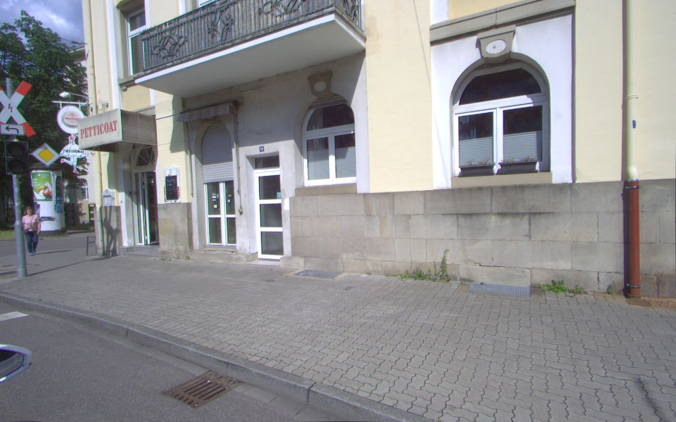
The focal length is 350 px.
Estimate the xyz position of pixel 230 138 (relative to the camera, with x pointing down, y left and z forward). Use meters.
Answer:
(-1.93, 2.74, 8.77)

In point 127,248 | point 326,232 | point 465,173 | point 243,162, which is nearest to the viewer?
point 465,173

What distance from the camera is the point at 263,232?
869 centimetres

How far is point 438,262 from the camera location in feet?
19.7

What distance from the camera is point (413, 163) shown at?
6.20m

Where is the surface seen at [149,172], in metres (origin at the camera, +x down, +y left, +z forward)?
(-1.38, 6.06, 11.10)

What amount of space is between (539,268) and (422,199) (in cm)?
207

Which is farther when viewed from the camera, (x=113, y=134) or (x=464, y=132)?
(x=113, y=134)

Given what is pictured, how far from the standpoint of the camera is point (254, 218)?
334 inches

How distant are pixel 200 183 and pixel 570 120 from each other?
8.24 metres

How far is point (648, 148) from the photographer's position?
15.4 feet

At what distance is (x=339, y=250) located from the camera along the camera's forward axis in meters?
6.94

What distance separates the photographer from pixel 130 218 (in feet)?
35.6

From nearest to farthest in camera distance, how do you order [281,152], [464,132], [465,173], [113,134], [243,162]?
[465,173]
[464,132]
[281,152]
[243,162]
[113,134]

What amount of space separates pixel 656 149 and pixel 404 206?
3532 mm

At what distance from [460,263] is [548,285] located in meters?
1.30

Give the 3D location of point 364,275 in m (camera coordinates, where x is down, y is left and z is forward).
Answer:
(1.07, -0.50, 6.60)

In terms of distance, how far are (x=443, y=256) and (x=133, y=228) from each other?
9.67m

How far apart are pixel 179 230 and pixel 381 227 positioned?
585cm

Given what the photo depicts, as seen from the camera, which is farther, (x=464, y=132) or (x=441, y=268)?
(x=464, y=132)

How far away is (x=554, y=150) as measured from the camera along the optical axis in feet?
17.3

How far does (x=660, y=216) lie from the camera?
4569 mm
